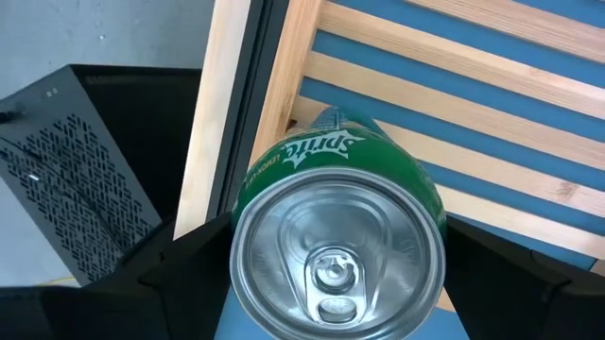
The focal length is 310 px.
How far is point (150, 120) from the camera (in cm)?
57.9
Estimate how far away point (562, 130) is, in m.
0.170
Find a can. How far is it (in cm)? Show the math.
Location: (337, 265)
Edge pixels: (233, 223), (444, 223)
Size in the image = 444 - 233 = 211 px
True size: about 5.6 cm
Depth = focal length * true size / size in the image = 310 * 5.6 / 211 = 8.2 cm
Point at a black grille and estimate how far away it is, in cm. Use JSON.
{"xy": [61, 166], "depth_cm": 50.2}
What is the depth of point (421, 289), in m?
0.081
